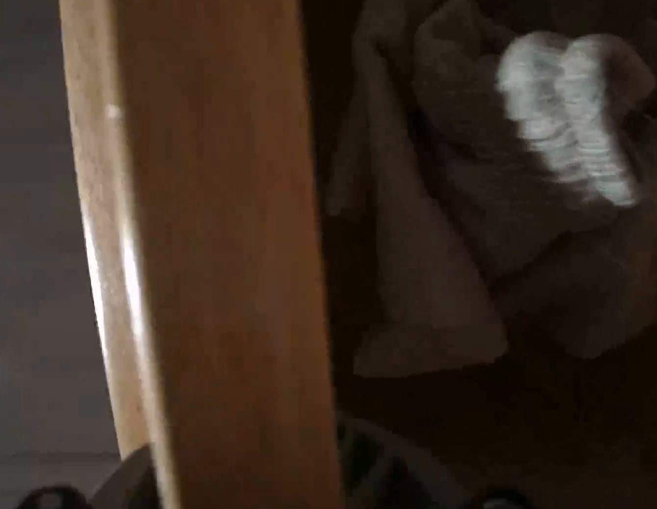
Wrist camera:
Input: What is the depth value of the surface at column 4, row 34 (inches)? A rough figure will do.
Output: 34 in
Input: What is the depth value of the surface at column 579, row 147 (inches)? A rough figure will do.
Output: 5 in
Input: What is the depth value of the surface at column 511, row 83 (inches)? A rough figure will do.
Output: 5 in
Input: What is the depth value of the ribbed cuff at pixel column 565, row 115 (inches)? A rough figure will do.
Output: 5 in
Input: What is the depth value of the surface at column 440, row 326 (inches)? A rough figure will do.
Output: 6 in
Input: What is the depth value of the surface at column 428, row 254 (inches)? A rough figure will do.
Output: 6 in
